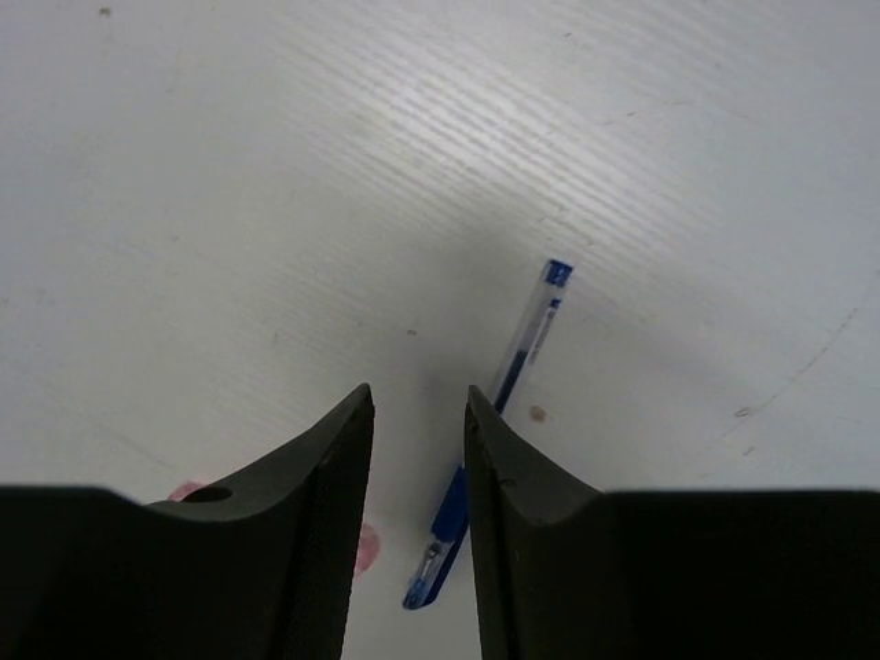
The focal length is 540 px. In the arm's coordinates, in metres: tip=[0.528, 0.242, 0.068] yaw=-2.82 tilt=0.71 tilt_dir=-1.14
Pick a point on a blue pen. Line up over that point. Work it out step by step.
Blue pen: at (450, 523)
Spot straight below the gripper: (437, 357)
Gap right in the image ≈ 0.005 m
Gap up in the image ≈ -0.068 m
Image right, in the arm's axes = (cos(yaw), sin(yaw)) = (cos(-2.82), sin(-2.82)) = (-0.949, -0.316)
Image up, in the arm's axes = (-sin(yaw), cos(yaw)) = (0.316, -0.949)
Move = gap right * image right + gap up * image up = 0.005 * (-0.949, -0.316) + (-0.068) * (0.316, -0.949) = (-0.026, 0.063) m
Goal = tip + move = (0.528, 0.242) + (-0.026, 0.063) = (0.502, 0.305) m
Distance to move = sqrt((-0.026)^2 + 0.063^2) = 0.068 m
Lined up before moving (within 0.02 m)? 0.068 >= 0.02, so no
